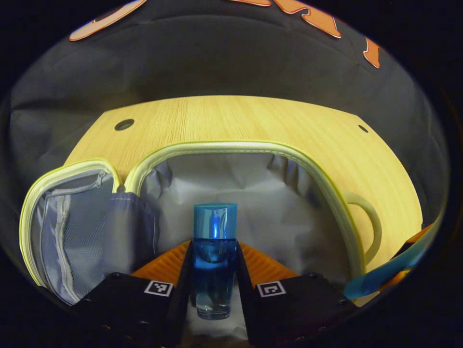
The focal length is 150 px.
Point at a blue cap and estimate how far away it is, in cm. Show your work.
Position in the image: (214, 214)
Edge pixels: (194, 221), (236, 221)
Size in pixels = 236 - 194 = 42 px
Physical size ≈ 3.9 cm
Distance = focal length * physical size / size in pixels = 150 * 3.9 / 42 = 13.9 cm
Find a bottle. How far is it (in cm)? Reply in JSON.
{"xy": [214, 242], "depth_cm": 12.5}
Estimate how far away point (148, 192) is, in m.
0.168
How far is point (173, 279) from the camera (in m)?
0.073
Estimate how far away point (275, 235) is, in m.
0.166
